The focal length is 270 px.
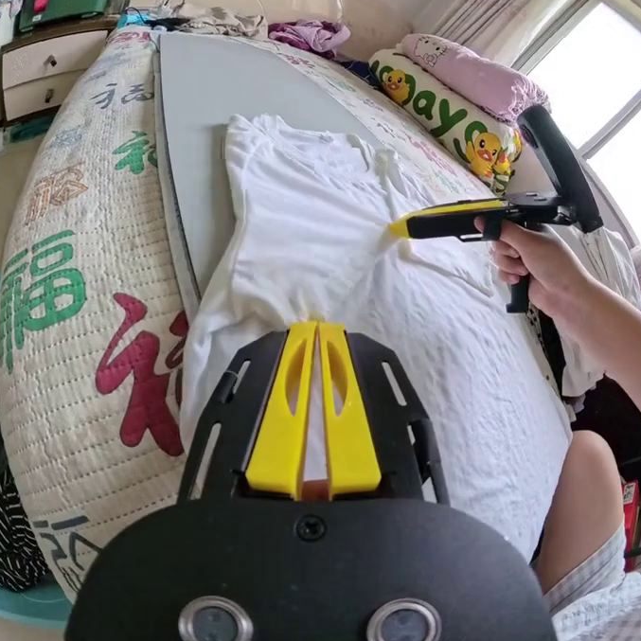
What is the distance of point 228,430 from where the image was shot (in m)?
0.072

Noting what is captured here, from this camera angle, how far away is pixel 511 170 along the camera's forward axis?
163.7 centimetres

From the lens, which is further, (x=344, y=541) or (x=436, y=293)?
(x=436, y=293)

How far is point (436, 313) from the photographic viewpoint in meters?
0.362

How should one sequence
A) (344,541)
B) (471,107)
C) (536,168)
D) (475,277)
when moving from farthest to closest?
(536,168) > (471,107) > (475,277) > (344,541)

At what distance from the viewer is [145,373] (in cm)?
18.5

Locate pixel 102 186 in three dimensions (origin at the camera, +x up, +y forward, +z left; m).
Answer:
(0.171, 0.243, 0.277)

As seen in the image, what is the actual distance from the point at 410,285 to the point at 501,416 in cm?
23.8

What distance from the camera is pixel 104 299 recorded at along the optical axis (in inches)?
7.58

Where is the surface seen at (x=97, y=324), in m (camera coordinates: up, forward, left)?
(-0.003, 0.180, 0.192)

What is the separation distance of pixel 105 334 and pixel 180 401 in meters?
0.088

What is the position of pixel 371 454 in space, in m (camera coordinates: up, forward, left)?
(-0.037, 0.067, -0.014)

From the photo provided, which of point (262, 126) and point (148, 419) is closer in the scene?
point (148, 419)

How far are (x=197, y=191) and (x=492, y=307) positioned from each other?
0.544 m

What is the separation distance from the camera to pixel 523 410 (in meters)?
0.360

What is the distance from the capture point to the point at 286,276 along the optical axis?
0.872 feet

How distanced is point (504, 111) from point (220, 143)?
1679 mm

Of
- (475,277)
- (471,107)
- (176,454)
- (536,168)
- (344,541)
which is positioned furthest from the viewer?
(536,168)

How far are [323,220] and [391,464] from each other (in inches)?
12.85

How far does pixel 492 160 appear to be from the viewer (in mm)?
1257

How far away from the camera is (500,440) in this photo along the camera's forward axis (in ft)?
0.985

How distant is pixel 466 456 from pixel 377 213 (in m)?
0.379

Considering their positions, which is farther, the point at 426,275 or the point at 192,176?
the point at 426,275
